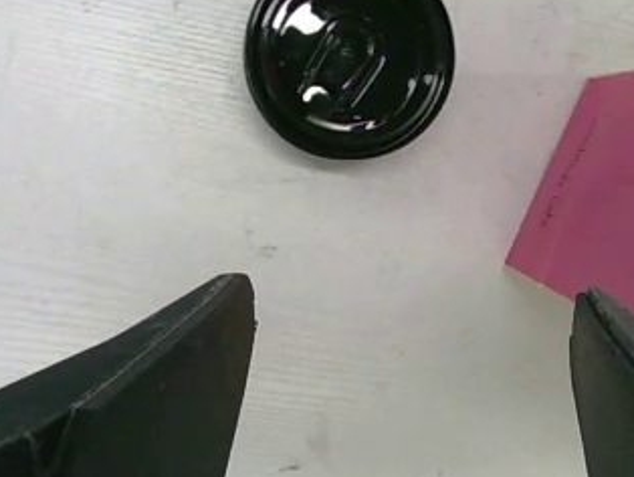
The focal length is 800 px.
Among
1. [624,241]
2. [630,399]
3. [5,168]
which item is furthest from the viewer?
[5,168]

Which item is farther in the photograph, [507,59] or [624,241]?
[507,59]

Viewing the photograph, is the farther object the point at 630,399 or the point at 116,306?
the point at 116,306

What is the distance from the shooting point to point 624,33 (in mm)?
394

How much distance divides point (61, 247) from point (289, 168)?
0.353ft

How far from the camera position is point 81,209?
376 millimetres

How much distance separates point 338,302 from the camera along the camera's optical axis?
15.42 inches

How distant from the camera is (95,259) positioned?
0.378 metres

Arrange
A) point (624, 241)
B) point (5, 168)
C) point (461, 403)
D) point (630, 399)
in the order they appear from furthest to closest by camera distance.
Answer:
point (461, 403) > point (5, 168) > point (624, 241) > point (630, 399)

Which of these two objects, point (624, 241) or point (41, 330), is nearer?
point (624, 241)

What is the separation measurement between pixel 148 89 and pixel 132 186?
45 millimetres

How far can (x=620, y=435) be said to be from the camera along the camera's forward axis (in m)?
0.104

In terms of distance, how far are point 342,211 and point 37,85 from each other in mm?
147

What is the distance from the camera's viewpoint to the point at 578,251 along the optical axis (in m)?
0.320

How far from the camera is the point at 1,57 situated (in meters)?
0.366

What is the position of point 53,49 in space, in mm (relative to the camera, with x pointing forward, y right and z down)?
(368, -115, -84)

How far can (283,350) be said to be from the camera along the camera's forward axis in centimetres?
39.1

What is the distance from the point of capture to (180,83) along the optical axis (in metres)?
0.375

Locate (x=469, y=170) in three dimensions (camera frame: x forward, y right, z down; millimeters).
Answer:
(393, 77, -34)

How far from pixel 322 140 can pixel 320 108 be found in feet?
0.046

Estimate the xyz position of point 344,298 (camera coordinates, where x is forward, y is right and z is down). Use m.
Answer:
(0.392, 0.014, 0.029)

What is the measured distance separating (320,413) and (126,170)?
0.482 ft

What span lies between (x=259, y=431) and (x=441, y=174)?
15.2 centimetres
